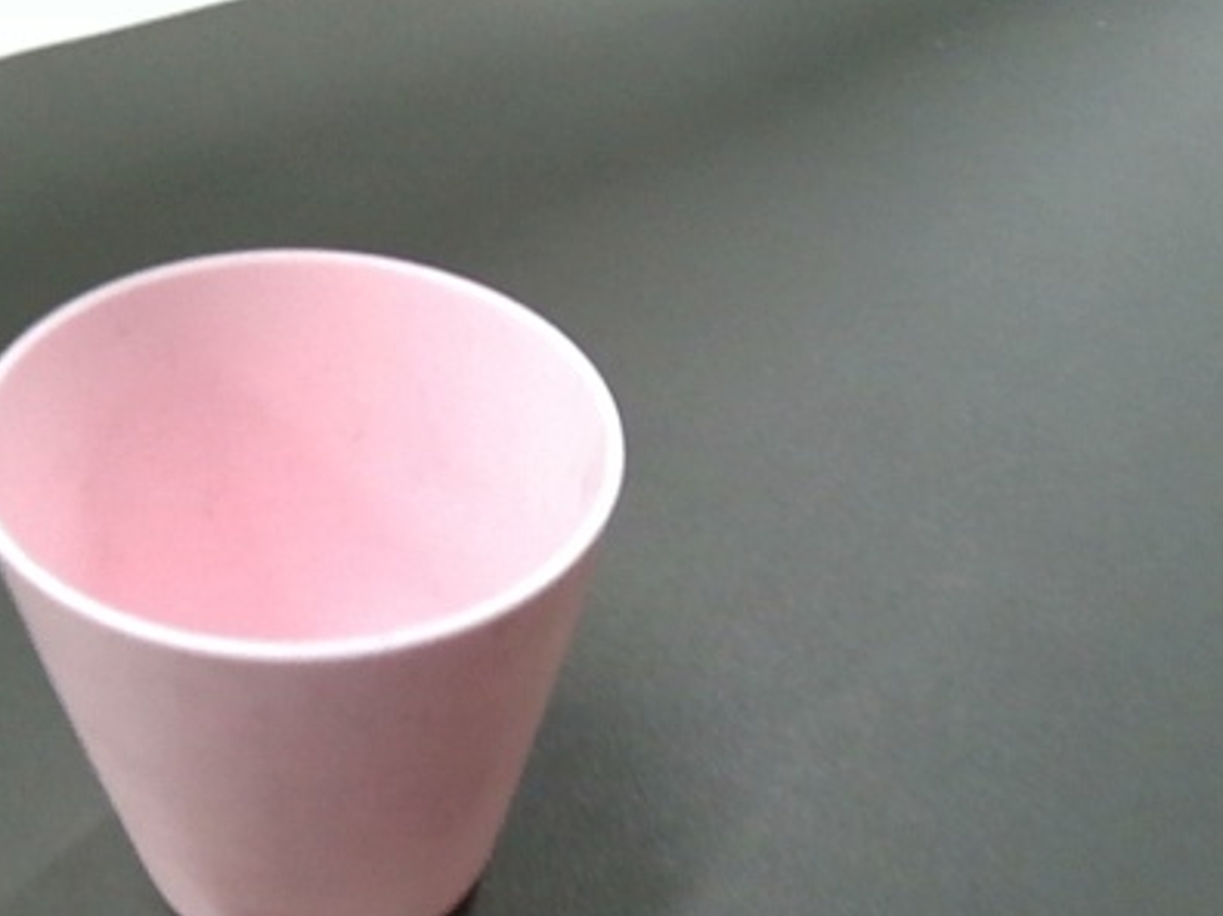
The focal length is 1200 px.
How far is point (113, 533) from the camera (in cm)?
16.3
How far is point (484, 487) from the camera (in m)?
0.173
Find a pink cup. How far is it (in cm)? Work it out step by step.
Position in the image: (292, 496)
Endpoints: (199, 261), (485, 866)
Size in pixels = sqrt((485 - 199)^2 + (866 - 261)^2) = 669 px
Real size: about 9.4 cm
Depth = focal length * real size / size in pixels = 1200 * 9.4 / 669 = 16.9 cm
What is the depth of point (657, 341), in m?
0.313
